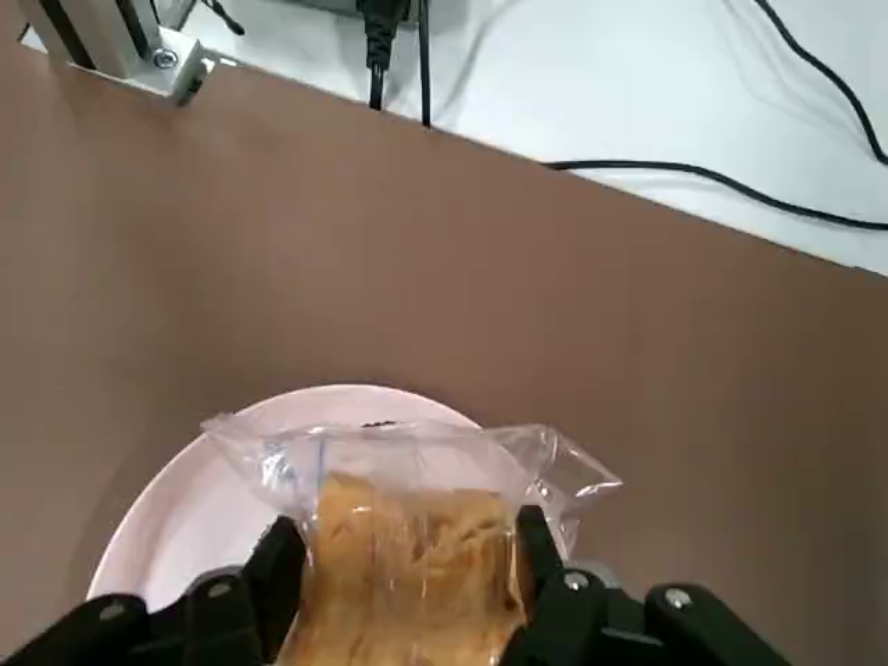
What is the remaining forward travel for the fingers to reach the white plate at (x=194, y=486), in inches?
2.4in in the pointing direction.
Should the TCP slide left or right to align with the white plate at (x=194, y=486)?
From what I can see, left.
